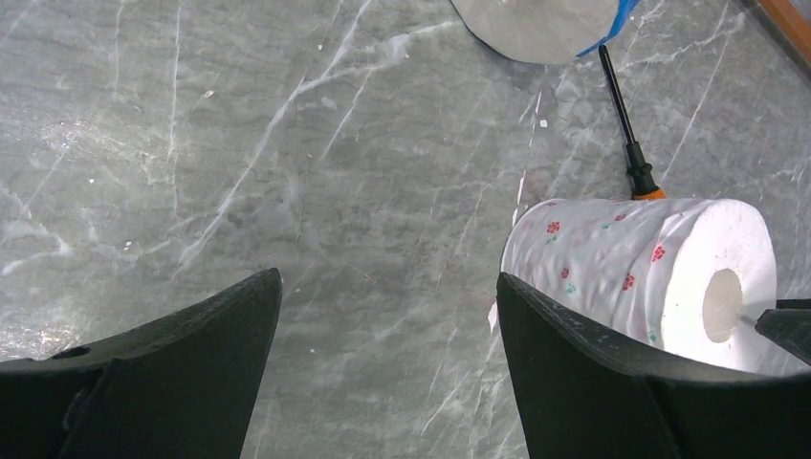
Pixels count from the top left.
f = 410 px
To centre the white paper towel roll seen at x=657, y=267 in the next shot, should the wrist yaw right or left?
right

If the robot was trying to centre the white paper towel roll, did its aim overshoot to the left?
yes

